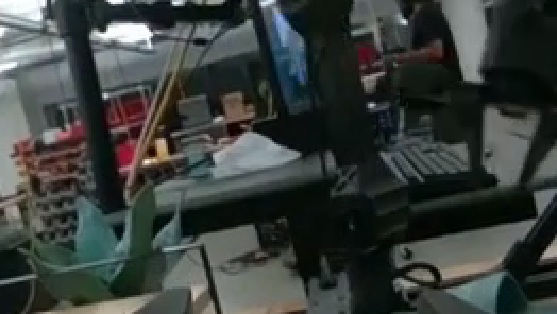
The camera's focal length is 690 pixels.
<question>hey which is further back, the spot at (353, 211) or the spot at (3, 175)</question>
<answer>Farther: the spot at (3, 175)</answer>
<question>Estimate, in the real 3D scene, the distance from the spot at (311, 228) to the spot at (353, 211).</question>
<answer>My estimate is 58 millimetres.</answer>
<question>Need depth of the spot at (311, 228) from the camera.</question>
<answer>Close to 761 millimetres.</answer>
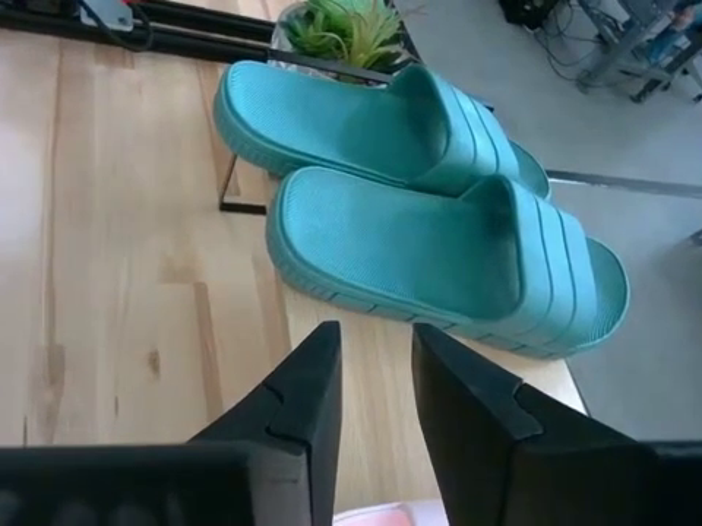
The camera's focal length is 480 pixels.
<question>hey which is further back, the spot at (275, 288) or the spot at (623, 215)</question>
<answer>Farther: the spot at (623, 215)</answer>
<question>Estimate, in the real 3D scene, the distance from the spot at (623, 215) to the spot at (231, 246).</question>
<answer>My estimate is 2453 millimetres.</answer>
<question>Need depth of the spot at (231, 246) from the camera.</question>
<answer>Close to 444 millimetres.</answer>
